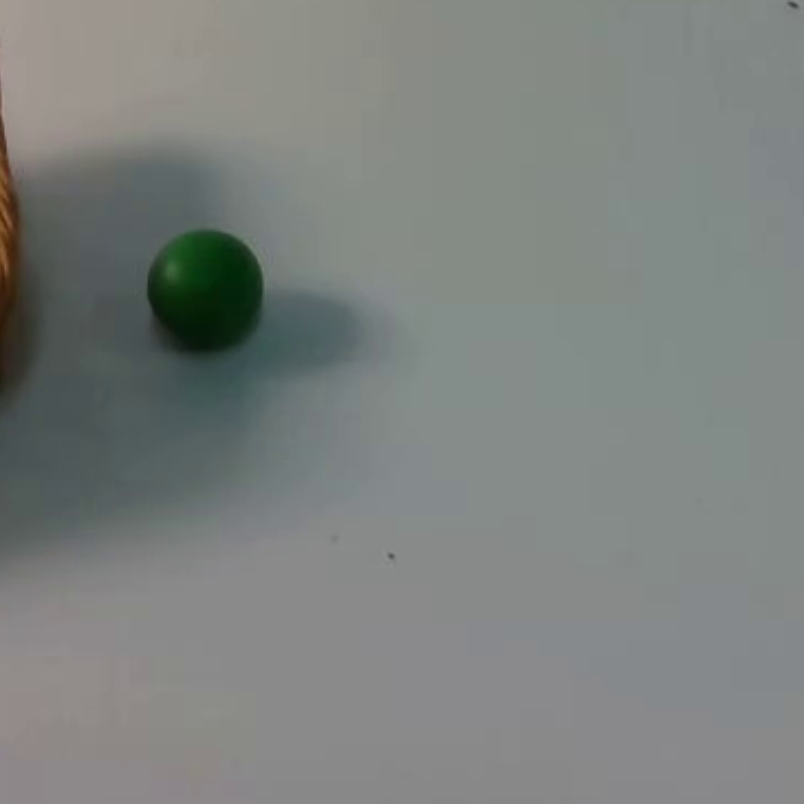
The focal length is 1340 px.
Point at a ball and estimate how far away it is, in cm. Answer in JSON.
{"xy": [205, 287], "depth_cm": 50.6}
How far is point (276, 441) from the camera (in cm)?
49.8
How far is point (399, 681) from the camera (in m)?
0.431
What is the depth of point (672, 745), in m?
0.414
